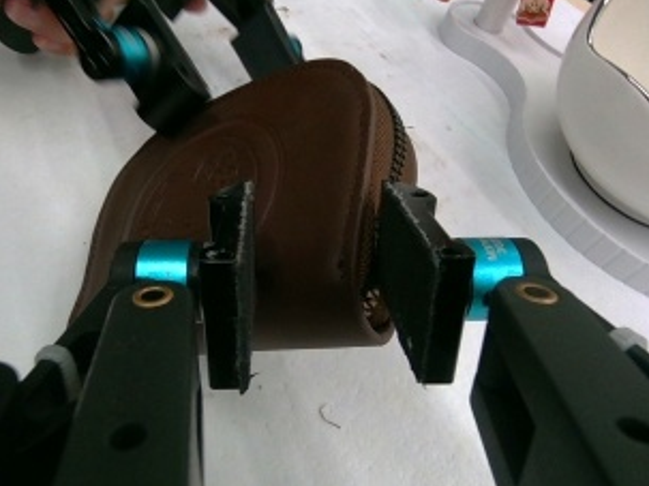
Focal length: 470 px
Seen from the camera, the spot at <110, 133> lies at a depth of 211 mm.
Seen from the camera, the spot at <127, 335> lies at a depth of 63 mm.
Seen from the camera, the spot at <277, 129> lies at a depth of 124 mm.
